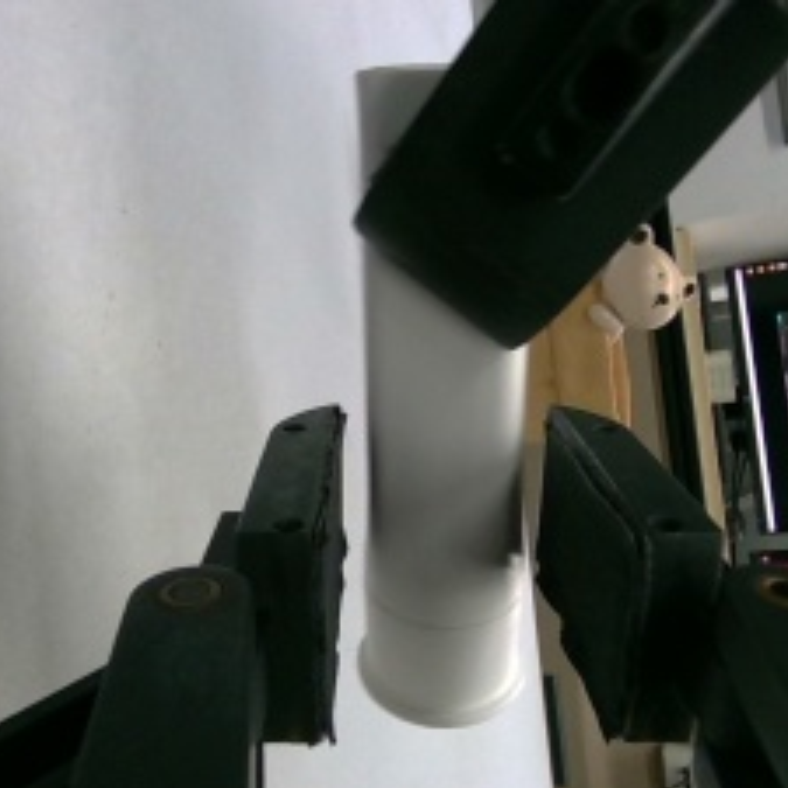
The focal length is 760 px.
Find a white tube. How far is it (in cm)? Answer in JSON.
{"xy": [446, 383], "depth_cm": 8.1}
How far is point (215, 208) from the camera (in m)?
0.186
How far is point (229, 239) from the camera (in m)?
0.190
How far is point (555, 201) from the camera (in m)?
0.072
